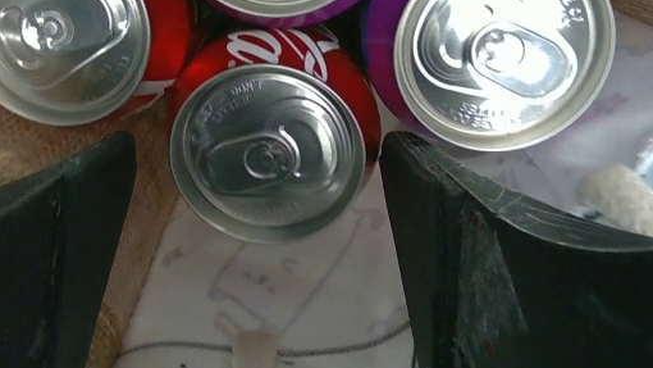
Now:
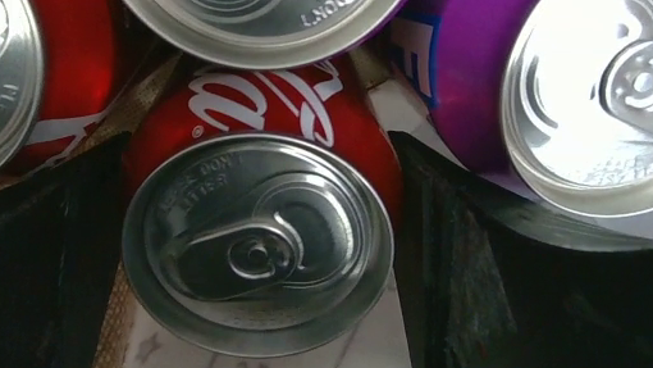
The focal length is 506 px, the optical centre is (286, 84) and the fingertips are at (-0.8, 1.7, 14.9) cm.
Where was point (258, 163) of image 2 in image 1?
[271, 89]
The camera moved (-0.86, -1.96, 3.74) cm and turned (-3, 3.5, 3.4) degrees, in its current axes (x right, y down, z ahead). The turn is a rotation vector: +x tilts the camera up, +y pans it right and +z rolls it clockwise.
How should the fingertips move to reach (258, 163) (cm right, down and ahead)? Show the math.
Same point in image 1: (271, 89)
Lens distortion: small
With the camera's turn undone = (271, 89) rotated by (3, -3.5, -3.4) degrees = (239, 64)
Shift in y = 64 - 163 = -99 px
Pixels from centre = 64 - 84 = -20 px
Depth = (focal length · move down - pixels from centre · move ahead) / shift = (506 · (-1.96) - (-20) · 3.74) / (-99) = (-991.76 - (-74.8)) / (-99) = -916.96 / (-99) = 9.3 cm
Right of the camera = (x - centre x) · depth / focal length = (258 - 286) · 9.3 / 506 = -0.5 cm
Down from the camera = (y - centre y) · depth / focal length = (163 - 84) · 9.3 / 506 = 1.5 cm
Offset = (right, down, depth) - fingertips = (-0.5, 1.5, 9.3) - (-0.8, 1.7, 14.9) = (0.3, -0.2, -5.6) cm
Between the fingers? no
